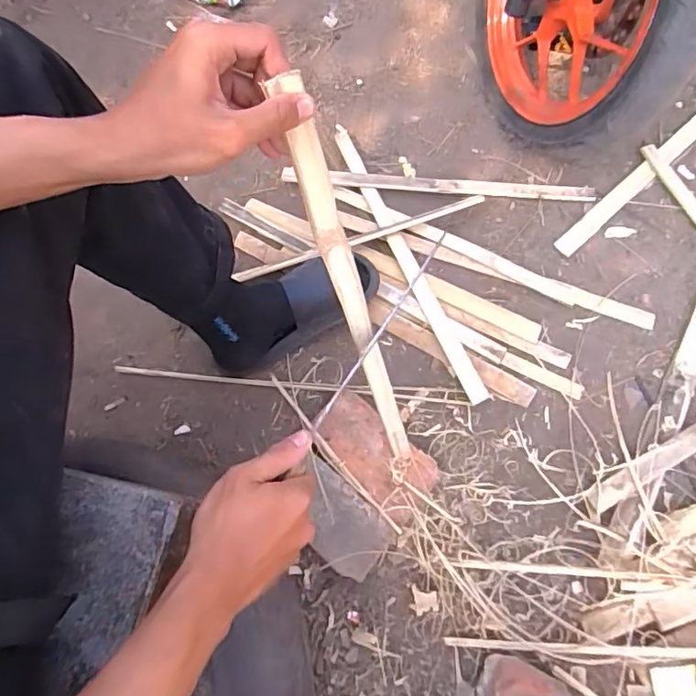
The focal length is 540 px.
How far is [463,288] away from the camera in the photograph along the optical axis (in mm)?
836

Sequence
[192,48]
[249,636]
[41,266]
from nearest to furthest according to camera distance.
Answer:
[192,48] → [41,266] → [249,636]

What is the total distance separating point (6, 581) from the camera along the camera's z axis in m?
0.391

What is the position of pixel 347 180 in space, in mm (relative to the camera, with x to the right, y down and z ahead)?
(0, -288, 878)

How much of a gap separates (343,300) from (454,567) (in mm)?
400

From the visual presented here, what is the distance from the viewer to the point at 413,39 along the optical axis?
1008 millimetres

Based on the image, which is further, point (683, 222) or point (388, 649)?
point (683, 222)

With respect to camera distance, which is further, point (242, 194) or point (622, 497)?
point (242, 194)

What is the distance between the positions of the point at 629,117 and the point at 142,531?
737mm

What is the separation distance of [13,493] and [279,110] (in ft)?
1.059

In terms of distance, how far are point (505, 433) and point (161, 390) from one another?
497mm

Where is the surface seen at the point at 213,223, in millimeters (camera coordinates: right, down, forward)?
(-166, -160, 659)

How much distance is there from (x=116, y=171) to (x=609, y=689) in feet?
2.406

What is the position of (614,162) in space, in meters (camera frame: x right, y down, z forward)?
(0.458, -0.323, 0.875)

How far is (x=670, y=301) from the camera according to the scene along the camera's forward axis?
79.9 cm

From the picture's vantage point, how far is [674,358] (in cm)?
76.6

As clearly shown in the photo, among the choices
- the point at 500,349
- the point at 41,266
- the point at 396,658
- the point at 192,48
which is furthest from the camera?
the point at 500,349

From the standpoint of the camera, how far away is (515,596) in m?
0.704

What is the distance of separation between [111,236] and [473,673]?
25.14 inches

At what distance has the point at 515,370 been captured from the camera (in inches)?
31.02

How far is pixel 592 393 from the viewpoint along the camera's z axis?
766 mm

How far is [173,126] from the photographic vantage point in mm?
300
